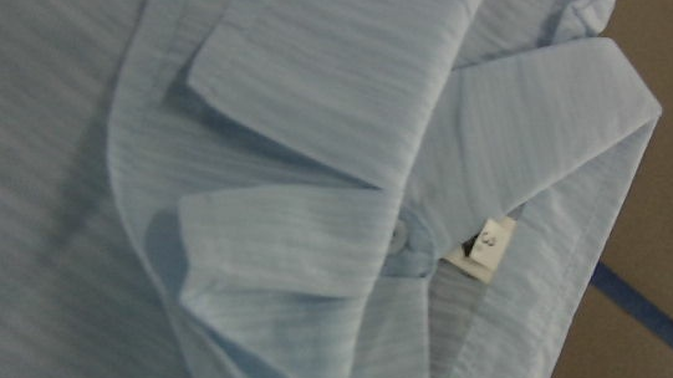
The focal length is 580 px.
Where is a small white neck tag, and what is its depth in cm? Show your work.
Location: (490, 244)
Edges: (466, 271), (494, 220)
Span in pixels = √((494 − 466)² + (271 − 220)²) = 58 px
Physical span ≈ 2.0 cm
Distance from the camera = focal length × physical span / span in pixels = 580 × 2.0 / 58 = 20.0 cm
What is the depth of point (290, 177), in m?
0.16
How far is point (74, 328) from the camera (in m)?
0.14
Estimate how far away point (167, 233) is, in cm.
14.5
